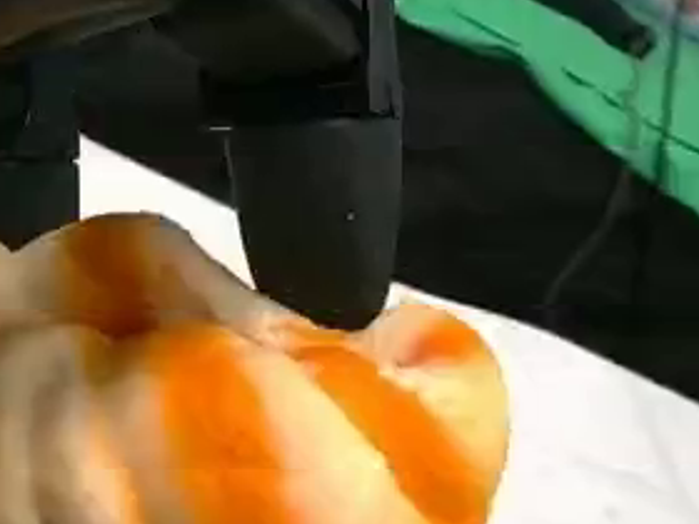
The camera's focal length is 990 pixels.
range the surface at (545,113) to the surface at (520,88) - 25 mm.
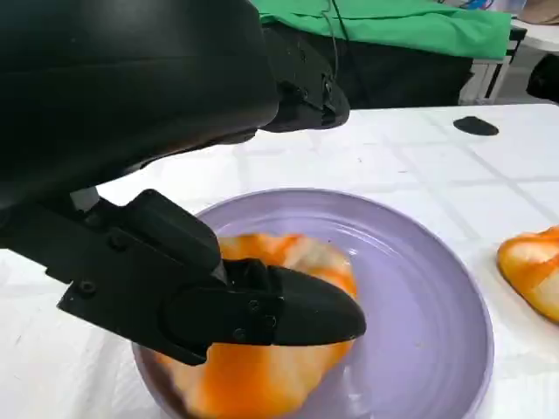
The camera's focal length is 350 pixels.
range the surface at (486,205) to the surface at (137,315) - 332 mm.
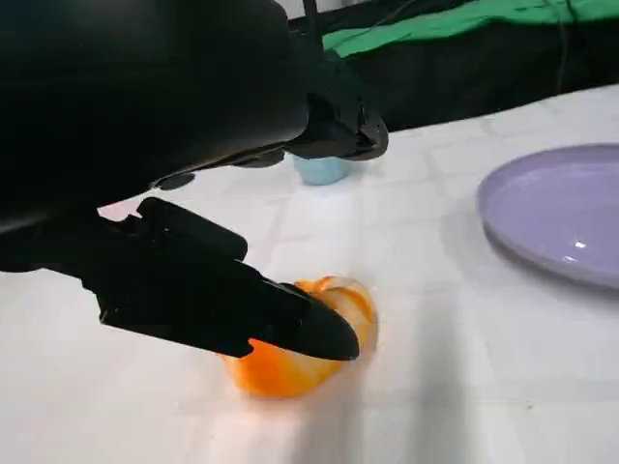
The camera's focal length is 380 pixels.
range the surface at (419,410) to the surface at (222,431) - 116 mm.
